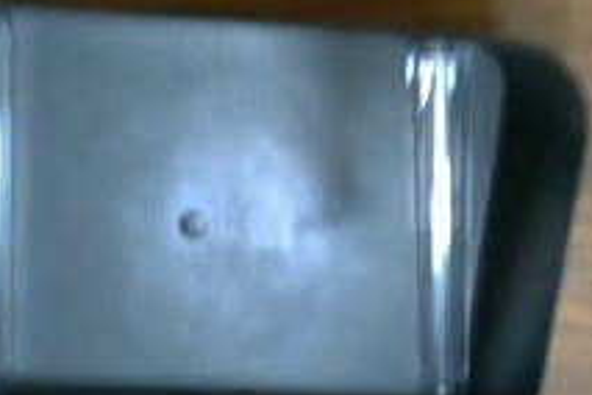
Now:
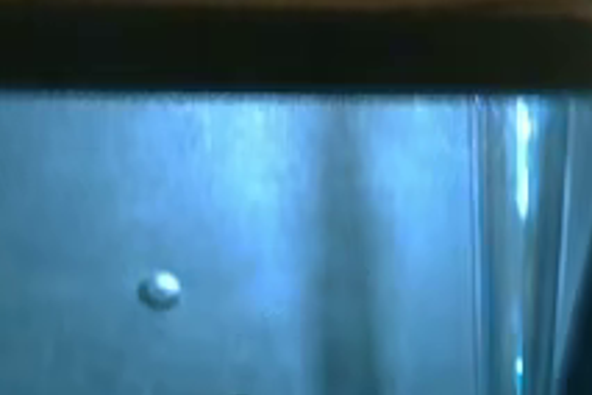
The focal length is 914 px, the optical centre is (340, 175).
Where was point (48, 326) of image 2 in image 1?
[112, 251]
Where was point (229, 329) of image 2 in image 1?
[239, 257]
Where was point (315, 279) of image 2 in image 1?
[301, 218]
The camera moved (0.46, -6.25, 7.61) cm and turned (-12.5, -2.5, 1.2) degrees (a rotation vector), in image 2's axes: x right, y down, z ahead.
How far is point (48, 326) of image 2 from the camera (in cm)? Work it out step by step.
Match in image 1: (112, 251)
Lens distortion: small
Without the rotation = (112, 251) rotated by (12.5, 2.5, -1.2) degrees = (153, 55)
Disparity in y = 55 - 326 = -271 px
Pixels from centre = 55 - 175 = -120 px
Depth = (focal length * move down - pixels from centre * move ahead) / disparity = (914 * (-6.25) - (-120) * 7.61) / (-271) = (-5712.5 - (-913.2)) / (-271) = -4799.3 / (-271) = 17.7 cm
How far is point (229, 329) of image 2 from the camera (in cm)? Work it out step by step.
Match in image 1: (239, 257)
Lens distortion: small
Without the rotation = (239, 257) rotated by (12.5, 2.5, -1.2) degrees = (279, 58)
Disparity in y = 58 - 329 = -271 px
Pixels from centre = 58 - 175 = -117 px
Depth = (focal length * move down - pixels from centre * move ahead) / disparity = (914 * (-6.25) - (-117) * 7.61) / (-271) = (-5712.5 - (-890.37)) / (-271) = -4822.13 / (-271) = 17.8 cm
